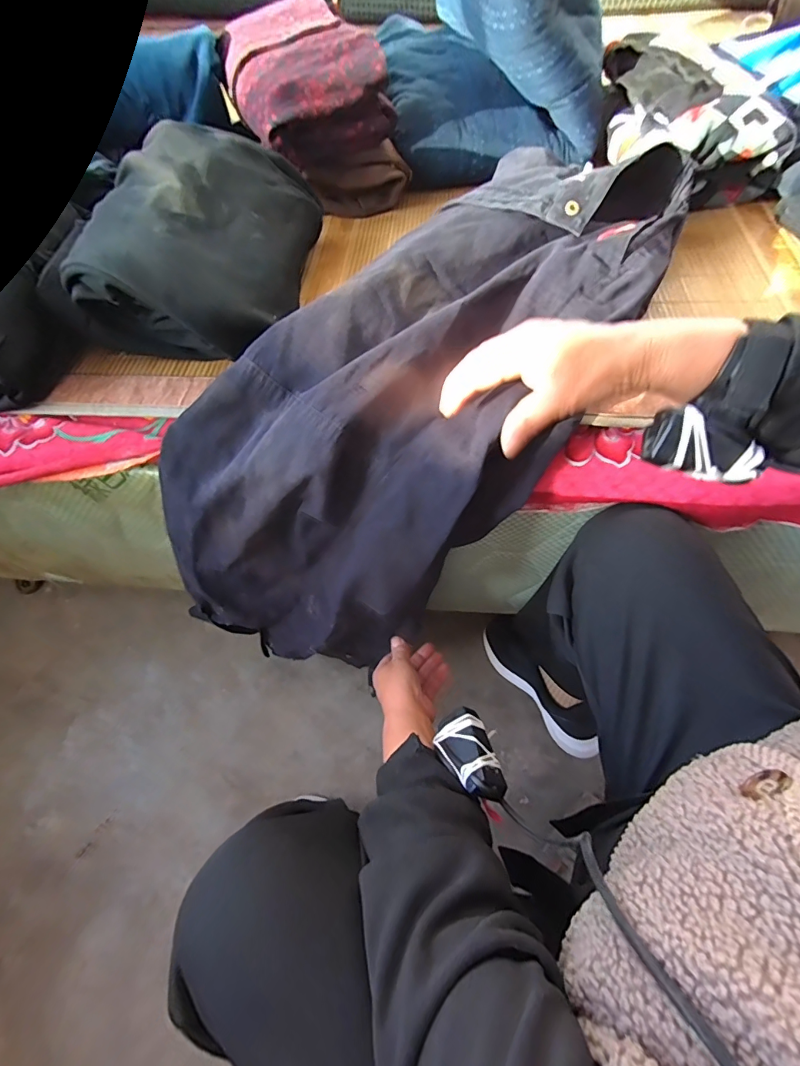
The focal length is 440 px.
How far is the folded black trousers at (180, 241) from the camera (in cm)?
43.6
